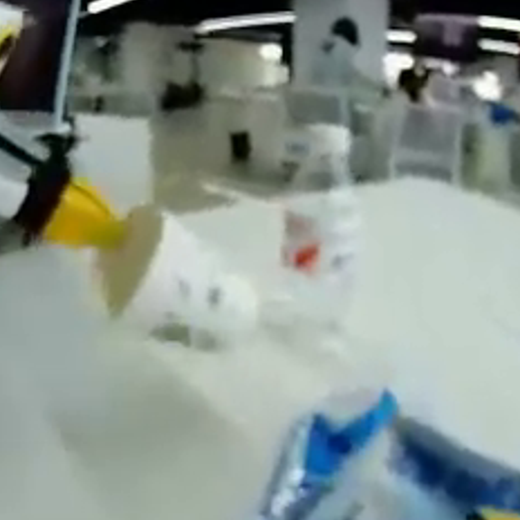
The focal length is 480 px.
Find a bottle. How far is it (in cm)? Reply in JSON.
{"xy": [323, 218], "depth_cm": 34.6}
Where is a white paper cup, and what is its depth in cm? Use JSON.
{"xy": [169, 288], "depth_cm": 24.2}
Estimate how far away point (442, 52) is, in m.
2.786
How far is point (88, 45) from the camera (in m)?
4.523
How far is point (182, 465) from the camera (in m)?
0.275
